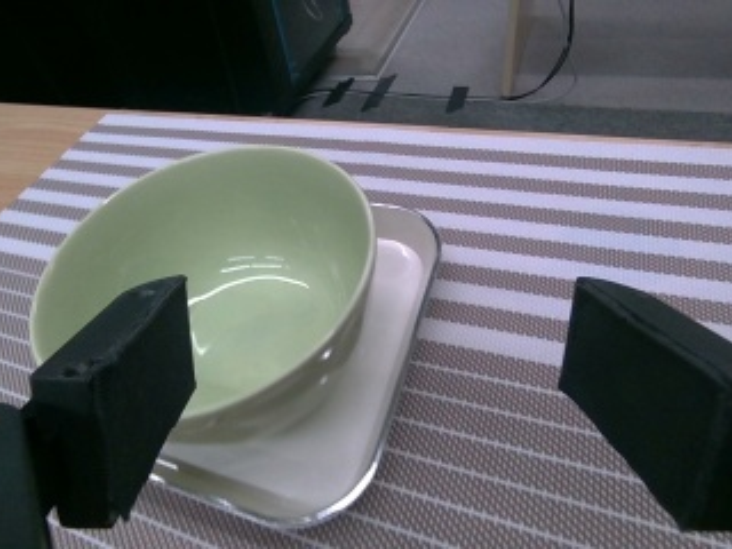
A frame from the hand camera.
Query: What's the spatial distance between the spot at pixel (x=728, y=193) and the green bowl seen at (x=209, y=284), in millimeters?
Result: 255 mm
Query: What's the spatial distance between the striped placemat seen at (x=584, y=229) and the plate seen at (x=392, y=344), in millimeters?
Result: 111 mm
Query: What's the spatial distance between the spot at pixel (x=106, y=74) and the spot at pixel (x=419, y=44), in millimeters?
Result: 1036 mm
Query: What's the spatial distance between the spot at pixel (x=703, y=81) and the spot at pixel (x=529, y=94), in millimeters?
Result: 450 mm
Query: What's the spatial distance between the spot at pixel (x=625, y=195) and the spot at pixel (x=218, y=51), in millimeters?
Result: 1126 mm
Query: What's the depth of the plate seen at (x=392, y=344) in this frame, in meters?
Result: 0.212 m
